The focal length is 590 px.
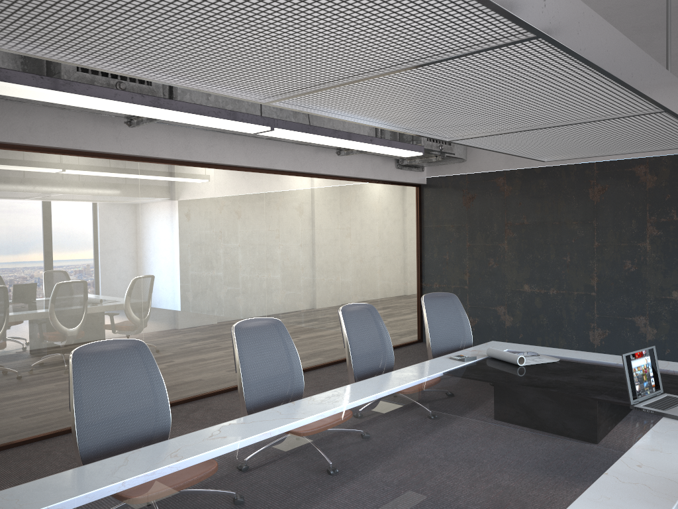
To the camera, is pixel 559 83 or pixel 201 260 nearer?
pixel 559 83

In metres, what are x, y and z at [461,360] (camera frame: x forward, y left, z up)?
(4.23, -0.88, -0.77)

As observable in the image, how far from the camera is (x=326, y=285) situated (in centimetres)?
752

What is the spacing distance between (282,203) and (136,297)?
212cm

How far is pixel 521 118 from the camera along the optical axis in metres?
3.34

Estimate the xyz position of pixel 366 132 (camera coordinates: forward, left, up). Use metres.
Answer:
(6.40, -0.30, 1.32)

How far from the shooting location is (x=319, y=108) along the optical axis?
2.98 meters

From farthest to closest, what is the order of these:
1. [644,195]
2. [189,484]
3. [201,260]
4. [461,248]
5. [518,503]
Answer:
[461,248] > [644,195] > [201,260] > [189,484] > [518,503]

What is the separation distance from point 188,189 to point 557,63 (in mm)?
4401

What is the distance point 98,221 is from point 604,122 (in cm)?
417

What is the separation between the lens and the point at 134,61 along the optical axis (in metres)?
2.15

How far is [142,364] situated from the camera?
295 cm

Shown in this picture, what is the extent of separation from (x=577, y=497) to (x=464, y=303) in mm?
6661

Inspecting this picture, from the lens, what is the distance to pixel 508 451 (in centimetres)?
247

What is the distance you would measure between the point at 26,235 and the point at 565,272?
619 cm

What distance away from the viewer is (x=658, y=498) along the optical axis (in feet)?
6.60

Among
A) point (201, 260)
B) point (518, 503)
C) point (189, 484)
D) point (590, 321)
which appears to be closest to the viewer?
point (518, 503)

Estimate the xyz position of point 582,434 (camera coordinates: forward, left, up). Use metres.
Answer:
(2.67, -1.11, -0.82)

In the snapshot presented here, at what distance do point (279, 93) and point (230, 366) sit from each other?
14.1 feet

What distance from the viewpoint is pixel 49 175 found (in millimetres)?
4946

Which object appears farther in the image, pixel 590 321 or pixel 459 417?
pixel 590 321

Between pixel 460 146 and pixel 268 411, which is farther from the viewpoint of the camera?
pixel 460 146

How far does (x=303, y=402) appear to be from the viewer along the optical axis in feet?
10.6
